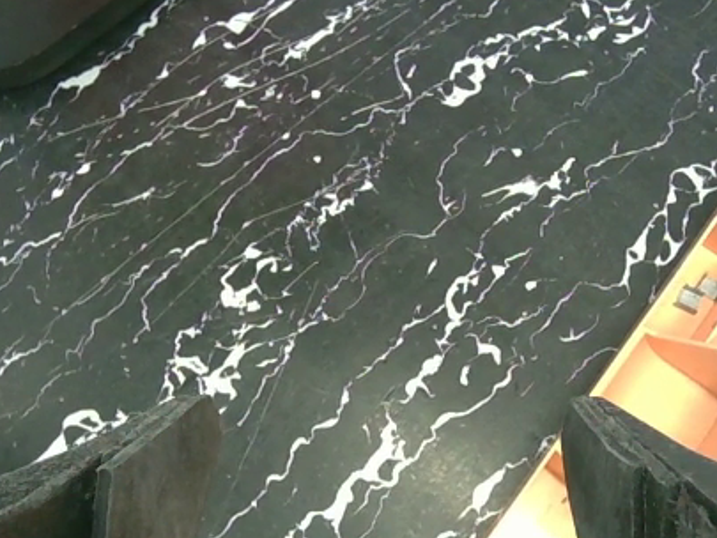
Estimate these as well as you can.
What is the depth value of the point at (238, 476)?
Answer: approx. 37.6 cm
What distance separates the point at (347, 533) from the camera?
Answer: approx. 35.9 cm
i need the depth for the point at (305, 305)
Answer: approx. 41.2 cm
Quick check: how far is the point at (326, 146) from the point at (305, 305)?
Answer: approx. 10.8 cm
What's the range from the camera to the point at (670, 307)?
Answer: approx. 38.0 cm
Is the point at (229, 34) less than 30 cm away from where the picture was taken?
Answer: no
